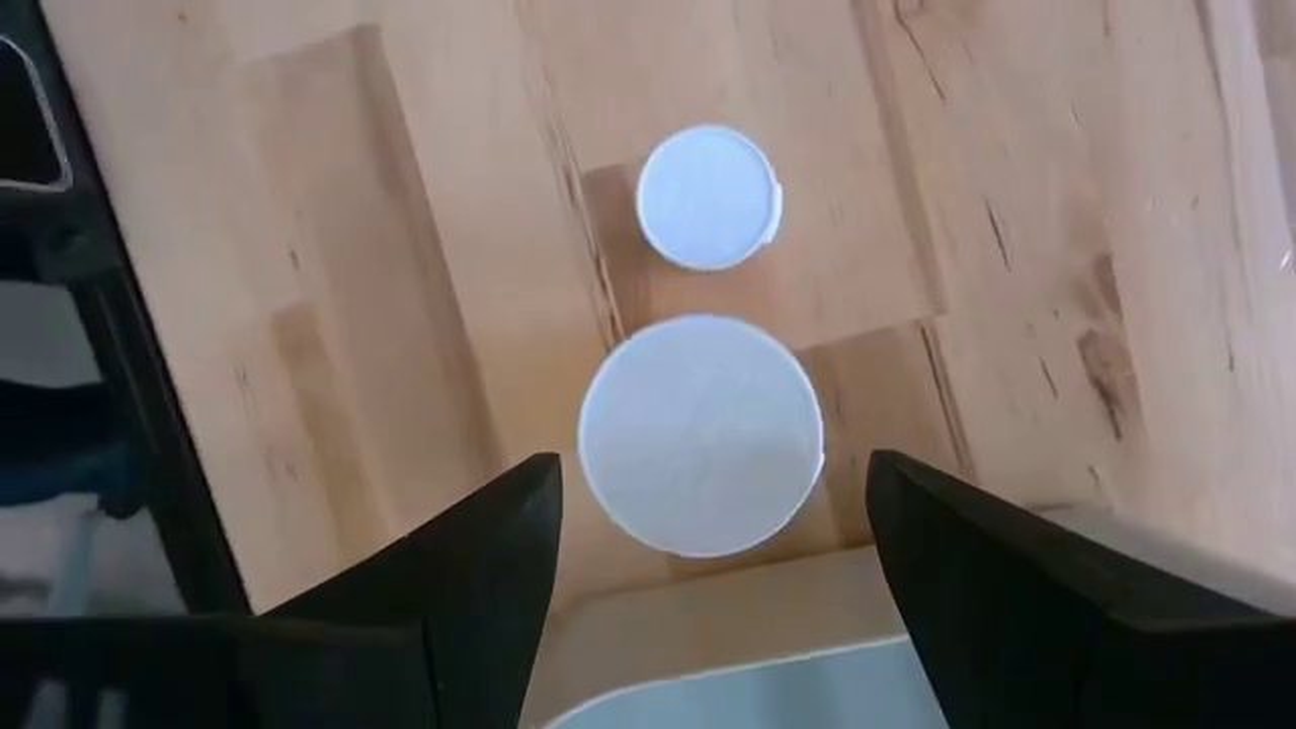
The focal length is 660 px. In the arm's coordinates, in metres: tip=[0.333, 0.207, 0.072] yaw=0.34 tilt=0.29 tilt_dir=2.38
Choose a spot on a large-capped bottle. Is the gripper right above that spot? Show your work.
Large-capped bottle: pixel (699, 434)
Where the gripper would land: (726, 460)
Offset right in the picture ≈ -0.005 m
Offset up in the picture ≈ 0.005 m
Picture right, in the arm's axes = (cos(yaw), sin(yaw)) = (cos(0.34), sin(0.34)) = (0.943, 0.333)
Picture up, in the arm's axes = (-sin(yaw), cos(yaw)) = (-0.333, 0.943)
Move = offset right * picture right + offset up * picture up = -0.005 * (0.943, 0.333) + 0.005 * (-0.333, 0.943) = (-0.006, 0.003) m
Goal = tip + move = (0.333, 0.207) + (-0.006, 0.003) = (0.327, 0.210) m
Length of the move = sqrt((-0.006)^2 + 0.003^2) = 0.007 m
Lined up (within 0.02 m)? 0.007 < 0.02, so yes
